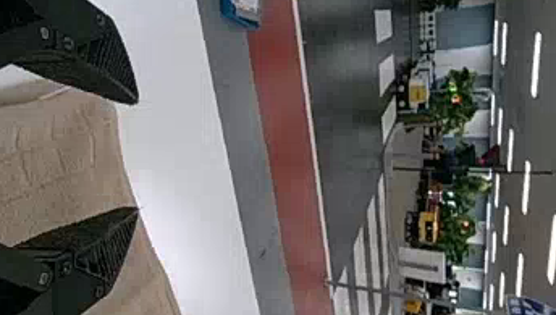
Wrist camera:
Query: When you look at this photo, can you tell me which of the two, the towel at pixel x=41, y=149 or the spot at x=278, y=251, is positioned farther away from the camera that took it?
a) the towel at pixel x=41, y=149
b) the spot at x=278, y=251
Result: b
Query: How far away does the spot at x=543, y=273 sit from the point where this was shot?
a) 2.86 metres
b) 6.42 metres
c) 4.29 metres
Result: b
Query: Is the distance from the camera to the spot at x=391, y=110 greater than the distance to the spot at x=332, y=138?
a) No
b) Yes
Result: b
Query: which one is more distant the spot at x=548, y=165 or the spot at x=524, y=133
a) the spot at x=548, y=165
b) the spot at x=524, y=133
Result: b
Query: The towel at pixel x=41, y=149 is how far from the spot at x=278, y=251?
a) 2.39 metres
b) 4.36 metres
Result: a
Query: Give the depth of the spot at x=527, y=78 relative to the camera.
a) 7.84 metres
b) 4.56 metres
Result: a
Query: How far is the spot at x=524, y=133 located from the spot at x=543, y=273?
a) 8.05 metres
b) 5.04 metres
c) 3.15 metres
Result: c
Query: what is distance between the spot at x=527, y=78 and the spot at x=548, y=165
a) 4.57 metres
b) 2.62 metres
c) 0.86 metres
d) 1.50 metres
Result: b
